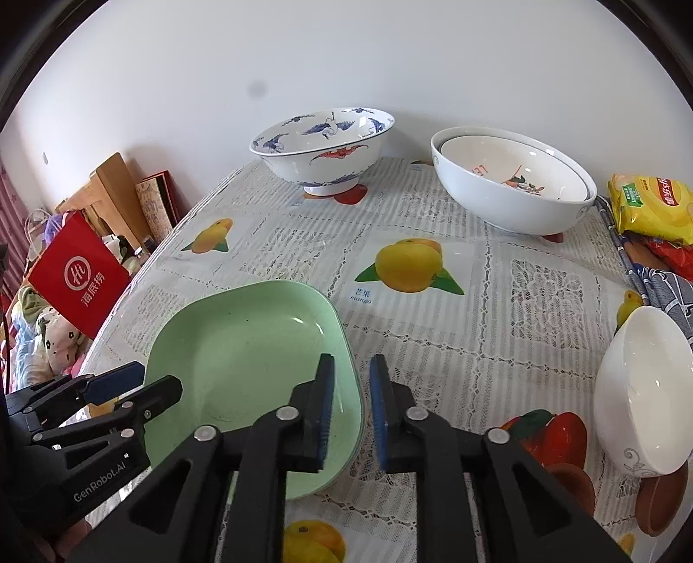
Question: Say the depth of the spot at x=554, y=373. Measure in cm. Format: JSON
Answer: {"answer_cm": 14.7}

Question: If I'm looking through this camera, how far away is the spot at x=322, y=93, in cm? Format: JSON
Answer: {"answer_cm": 32.8}

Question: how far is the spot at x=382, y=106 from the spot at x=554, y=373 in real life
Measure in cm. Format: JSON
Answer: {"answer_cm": 39.4}

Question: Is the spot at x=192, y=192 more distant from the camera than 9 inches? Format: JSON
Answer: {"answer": true}

